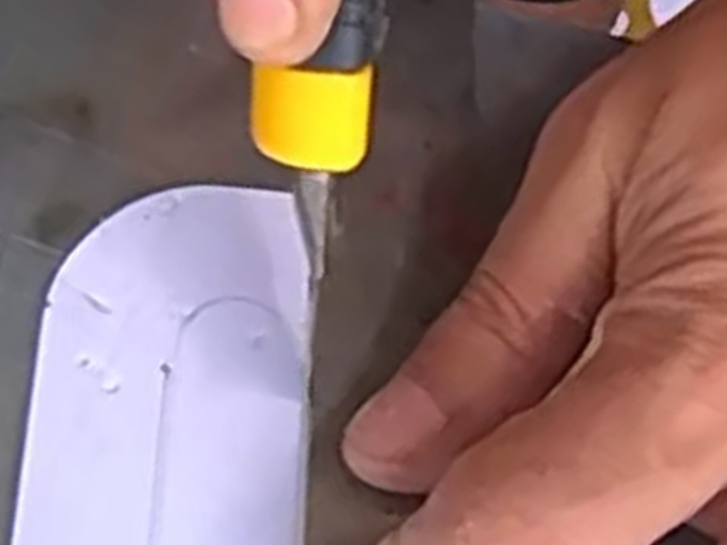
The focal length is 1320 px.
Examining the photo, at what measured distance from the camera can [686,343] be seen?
0.171 meters

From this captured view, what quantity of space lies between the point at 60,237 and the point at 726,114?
0.100m

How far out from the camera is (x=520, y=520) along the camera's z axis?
15.7 cm

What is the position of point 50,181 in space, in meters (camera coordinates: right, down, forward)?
(-0.052, -0.015, 0.217)

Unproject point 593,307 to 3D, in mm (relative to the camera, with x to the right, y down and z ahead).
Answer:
(31, 5, 191)

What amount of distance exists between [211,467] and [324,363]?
0.024 m

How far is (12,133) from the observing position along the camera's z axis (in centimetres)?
21.9

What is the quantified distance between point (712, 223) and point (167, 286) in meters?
0.079

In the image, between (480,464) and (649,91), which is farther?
(649,91)

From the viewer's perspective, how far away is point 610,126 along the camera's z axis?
195mm

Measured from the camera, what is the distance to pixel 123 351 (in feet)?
0.664

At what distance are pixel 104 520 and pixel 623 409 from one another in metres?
0.076

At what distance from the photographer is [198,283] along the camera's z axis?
208 mm

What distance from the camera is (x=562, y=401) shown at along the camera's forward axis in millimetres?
171

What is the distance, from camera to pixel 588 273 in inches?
7.56

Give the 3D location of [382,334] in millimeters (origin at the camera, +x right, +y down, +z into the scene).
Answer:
(2, 10, 208)

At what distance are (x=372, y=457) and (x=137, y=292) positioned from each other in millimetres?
46

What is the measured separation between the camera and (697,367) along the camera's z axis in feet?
0.557
